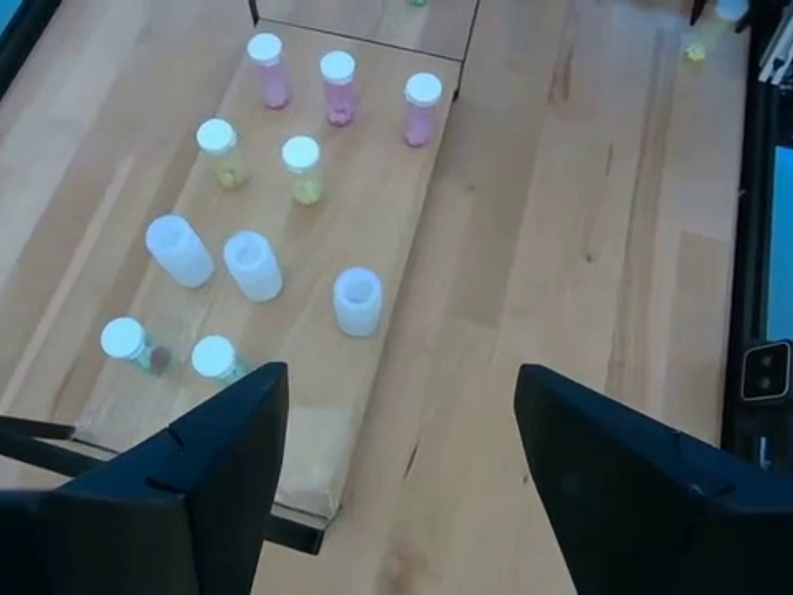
Measured across, the white bottle at <177, 250> comes to 33 millimeters.
The white bottle at <177, 250> has a depth from the camera of 366 millimeters.
The camera is separated from the small pale whitish plastic bottle at <126, 341> by 340 millimeters.
